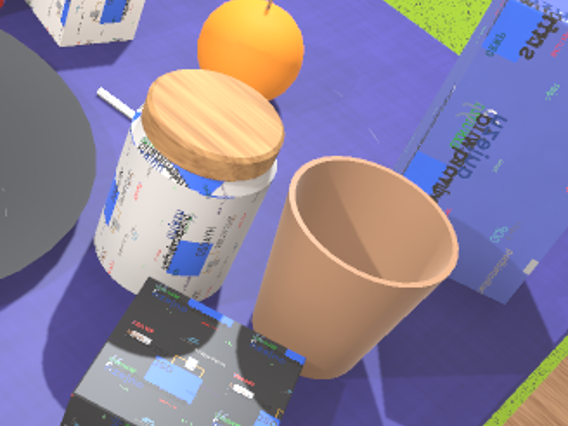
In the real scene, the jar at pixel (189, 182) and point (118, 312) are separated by 9 cm, point to point.
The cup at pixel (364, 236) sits 51 cm from the camera.
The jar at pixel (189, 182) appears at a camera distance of 43 cm.
